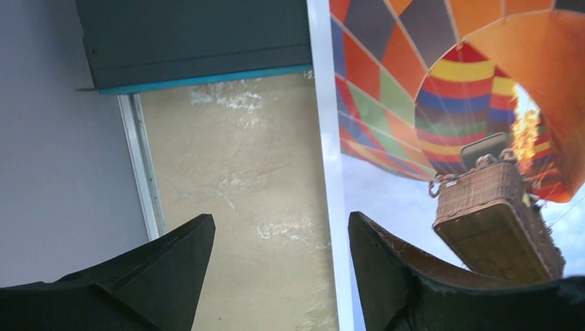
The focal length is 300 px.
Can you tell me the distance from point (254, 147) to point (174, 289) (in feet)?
0.706

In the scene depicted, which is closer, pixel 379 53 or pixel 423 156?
pixel 379 53

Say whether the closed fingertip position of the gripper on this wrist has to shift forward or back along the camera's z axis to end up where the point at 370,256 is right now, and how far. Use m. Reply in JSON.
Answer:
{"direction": "back", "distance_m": 0.039}

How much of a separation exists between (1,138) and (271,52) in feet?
0.674

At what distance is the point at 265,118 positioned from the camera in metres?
0.298

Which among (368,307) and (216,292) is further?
(216,292)

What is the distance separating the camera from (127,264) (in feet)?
0.268

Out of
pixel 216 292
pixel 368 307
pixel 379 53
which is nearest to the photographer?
pixel 368 307

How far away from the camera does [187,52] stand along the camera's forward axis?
0.245 metres

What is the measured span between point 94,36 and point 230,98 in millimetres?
122

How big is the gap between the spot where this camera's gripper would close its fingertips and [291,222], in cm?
17.9

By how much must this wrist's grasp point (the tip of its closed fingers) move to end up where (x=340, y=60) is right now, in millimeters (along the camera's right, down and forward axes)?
(44, -114, 95)

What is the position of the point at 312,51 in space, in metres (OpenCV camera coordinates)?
(0.013, -0.095, 0.241)

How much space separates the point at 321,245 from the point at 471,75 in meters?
0.218

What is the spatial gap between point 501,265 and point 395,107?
0.696 ft

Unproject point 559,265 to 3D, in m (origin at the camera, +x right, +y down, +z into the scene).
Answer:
(0.278, 0.103, 0.310)

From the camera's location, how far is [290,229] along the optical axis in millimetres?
326

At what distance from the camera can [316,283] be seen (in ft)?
1.117

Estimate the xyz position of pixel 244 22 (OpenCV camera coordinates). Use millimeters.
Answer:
(-42, -118, 238)

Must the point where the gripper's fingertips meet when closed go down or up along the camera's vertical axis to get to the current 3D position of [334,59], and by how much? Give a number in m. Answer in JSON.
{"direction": "up", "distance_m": 0.114}

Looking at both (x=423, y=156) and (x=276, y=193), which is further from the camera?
(x=276, y=193)

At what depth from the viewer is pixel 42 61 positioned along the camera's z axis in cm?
24.4

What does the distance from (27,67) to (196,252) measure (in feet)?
0.765

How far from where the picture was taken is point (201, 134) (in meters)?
0.303

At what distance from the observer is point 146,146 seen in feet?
1.012

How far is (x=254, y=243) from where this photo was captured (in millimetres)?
330

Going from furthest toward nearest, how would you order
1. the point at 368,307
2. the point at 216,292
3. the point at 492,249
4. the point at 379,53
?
the point at 216,292 → the point at 492,249 → the point at 379,53 → the point at 368,307
